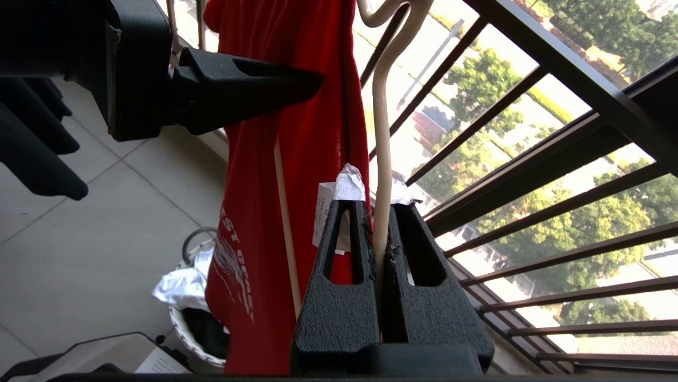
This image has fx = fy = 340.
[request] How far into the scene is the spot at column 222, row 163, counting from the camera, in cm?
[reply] Roughly 143.1 cm.
